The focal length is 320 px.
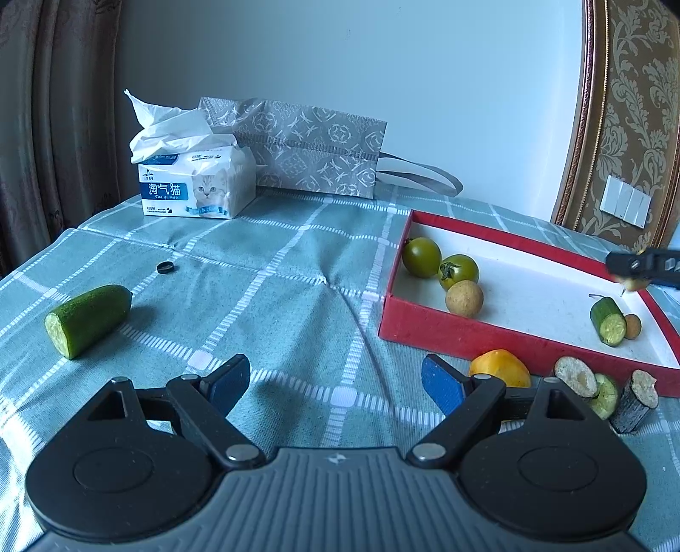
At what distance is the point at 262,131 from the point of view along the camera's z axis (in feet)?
1.356

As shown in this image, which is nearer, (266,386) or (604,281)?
(266,386)

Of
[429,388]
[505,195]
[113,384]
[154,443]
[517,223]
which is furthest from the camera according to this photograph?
[505,195]

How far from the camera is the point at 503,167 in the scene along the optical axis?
63.0 cm

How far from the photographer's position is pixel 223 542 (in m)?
0.035

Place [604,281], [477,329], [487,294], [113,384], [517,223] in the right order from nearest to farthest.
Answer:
1. [113,384]
2. [477,329]
3. [487,294]
4. [604,281]
5. [517,223]

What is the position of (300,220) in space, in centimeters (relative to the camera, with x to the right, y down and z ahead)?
(-4.2, -7.2, 36.2)

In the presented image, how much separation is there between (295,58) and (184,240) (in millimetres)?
576

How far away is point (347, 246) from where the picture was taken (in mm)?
319

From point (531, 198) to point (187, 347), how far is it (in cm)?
77.0

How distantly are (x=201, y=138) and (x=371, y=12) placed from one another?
0.533 m

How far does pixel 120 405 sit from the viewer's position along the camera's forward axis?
0.254 ft

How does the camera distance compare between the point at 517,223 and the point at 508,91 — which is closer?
the point at 517,223

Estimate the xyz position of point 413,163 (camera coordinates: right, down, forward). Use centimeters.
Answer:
(13.4, -21.0, 52.0)

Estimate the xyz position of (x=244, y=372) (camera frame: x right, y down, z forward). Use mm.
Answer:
(-40, 39, 130)

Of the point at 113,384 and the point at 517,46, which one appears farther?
the point at 517,46

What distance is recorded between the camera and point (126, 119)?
72.0cm

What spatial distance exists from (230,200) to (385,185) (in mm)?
301

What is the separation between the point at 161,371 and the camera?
16.1cm

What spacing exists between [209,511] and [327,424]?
0.111 metres

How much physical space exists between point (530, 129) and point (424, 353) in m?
0.666

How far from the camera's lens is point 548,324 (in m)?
0.233

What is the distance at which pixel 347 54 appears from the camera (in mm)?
580
